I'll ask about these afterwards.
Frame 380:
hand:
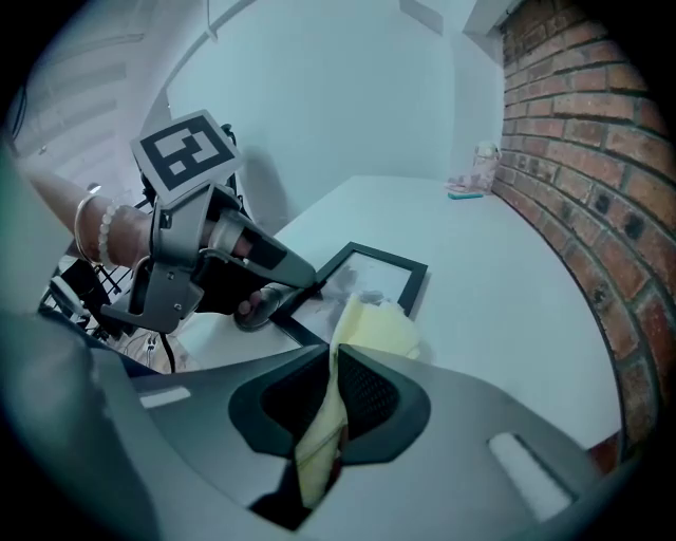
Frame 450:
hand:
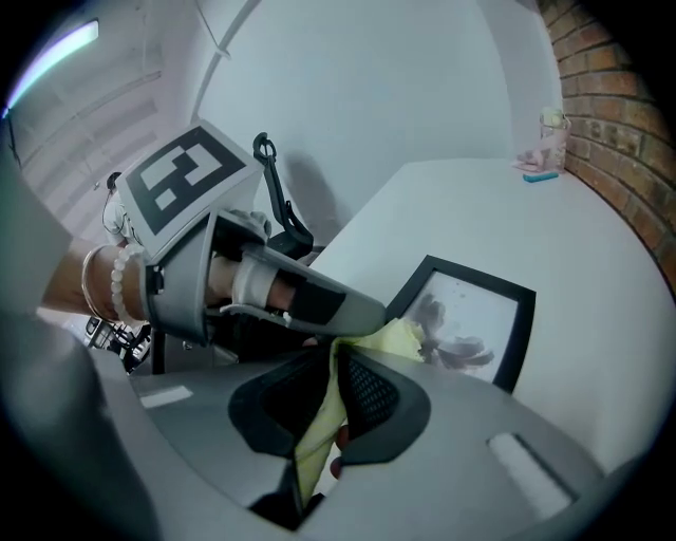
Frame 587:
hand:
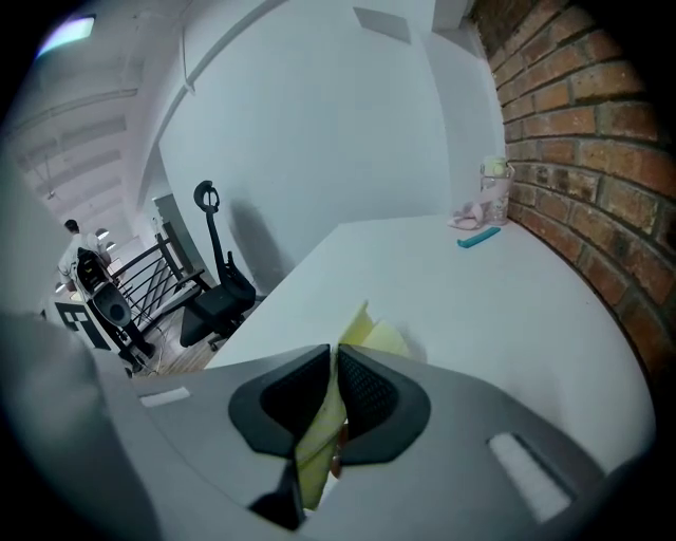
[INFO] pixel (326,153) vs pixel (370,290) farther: pixel (326,153)
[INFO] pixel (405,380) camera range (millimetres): 58
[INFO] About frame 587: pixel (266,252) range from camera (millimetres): 1145
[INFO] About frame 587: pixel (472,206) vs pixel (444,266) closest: pixel (444,266)
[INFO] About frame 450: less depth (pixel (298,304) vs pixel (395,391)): pixel (395,391)
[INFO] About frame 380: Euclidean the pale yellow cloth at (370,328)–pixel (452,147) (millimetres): 765
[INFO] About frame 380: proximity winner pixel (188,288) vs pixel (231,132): pixel (188,288)
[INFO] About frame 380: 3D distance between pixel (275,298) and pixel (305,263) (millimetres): 60
